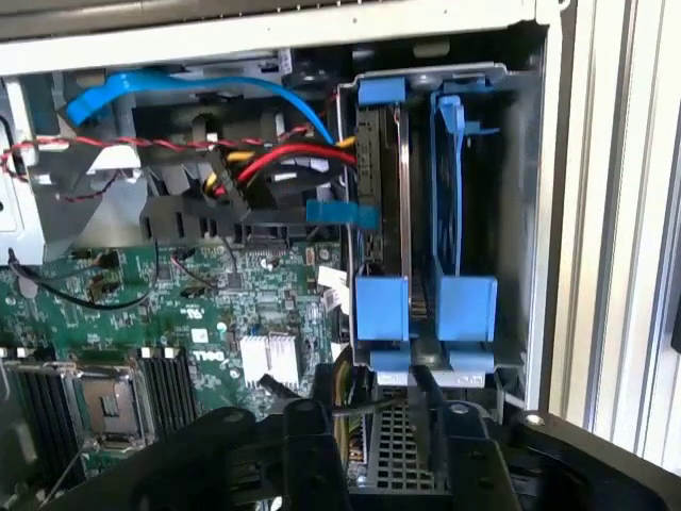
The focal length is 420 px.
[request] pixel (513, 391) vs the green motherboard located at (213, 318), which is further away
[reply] the green motherboard located at (213, 318)
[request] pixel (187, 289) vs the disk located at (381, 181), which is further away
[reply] pixel (187, 289)
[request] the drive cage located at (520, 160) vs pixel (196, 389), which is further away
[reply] pixel (196, 389)
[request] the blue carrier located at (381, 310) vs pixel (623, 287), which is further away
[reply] pixel (623, 287)
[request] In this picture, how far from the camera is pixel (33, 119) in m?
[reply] about 0.166 metres
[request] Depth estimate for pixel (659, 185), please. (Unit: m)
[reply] about 0.289 metres
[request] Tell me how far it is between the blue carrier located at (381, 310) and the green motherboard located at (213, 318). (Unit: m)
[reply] about 0.210 metres
